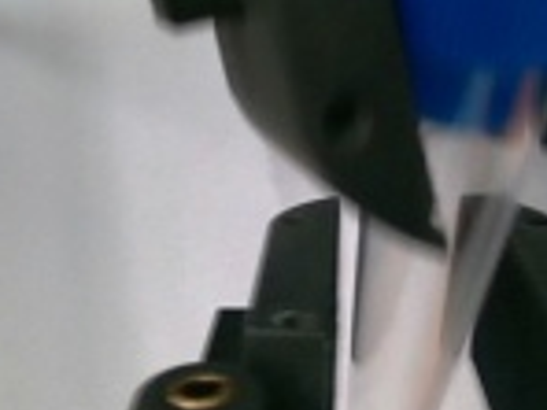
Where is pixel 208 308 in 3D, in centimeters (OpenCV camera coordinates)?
(-2.0, 3.3, 25.9)

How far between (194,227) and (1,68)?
0.358 ft

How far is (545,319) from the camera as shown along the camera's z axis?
0.246 feet

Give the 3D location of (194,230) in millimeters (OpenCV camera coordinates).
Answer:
(-26, 9, 274)

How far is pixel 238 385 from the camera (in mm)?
70

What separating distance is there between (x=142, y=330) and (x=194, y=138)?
0.242ft

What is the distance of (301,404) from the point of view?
0.245 feet

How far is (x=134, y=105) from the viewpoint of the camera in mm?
303

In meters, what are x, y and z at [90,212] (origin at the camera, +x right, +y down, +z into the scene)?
(-0.063, 0.003, 0.282)

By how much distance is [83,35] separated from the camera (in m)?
0.323

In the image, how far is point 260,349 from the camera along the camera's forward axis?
2.95 inches

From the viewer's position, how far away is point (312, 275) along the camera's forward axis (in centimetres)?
8.7

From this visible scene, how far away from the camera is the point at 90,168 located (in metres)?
0.292

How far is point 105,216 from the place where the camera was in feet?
0.922
